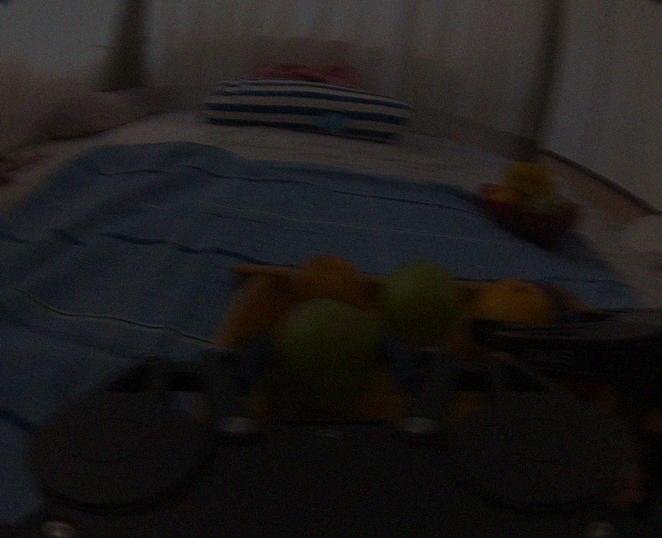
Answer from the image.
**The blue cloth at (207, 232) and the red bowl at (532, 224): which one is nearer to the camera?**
blue cloth

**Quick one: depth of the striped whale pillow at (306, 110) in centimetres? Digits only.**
93

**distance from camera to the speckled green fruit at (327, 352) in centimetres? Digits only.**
12

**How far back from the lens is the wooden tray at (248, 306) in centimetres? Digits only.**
19

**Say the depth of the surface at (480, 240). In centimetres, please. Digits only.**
42

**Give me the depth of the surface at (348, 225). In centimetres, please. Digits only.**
38

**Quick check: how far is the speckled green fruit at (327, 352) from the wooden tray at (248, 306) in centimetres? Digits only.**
8

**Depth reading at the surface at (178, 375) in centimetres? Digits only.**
9

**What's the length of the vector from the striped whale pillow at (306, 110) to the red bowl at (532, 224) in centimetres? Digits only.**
77

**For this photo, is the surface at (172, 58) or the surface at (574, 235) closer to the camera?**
surface at (574, 235)

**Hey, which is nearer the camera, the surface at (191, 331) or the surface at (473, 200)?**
surface at (191, 331)

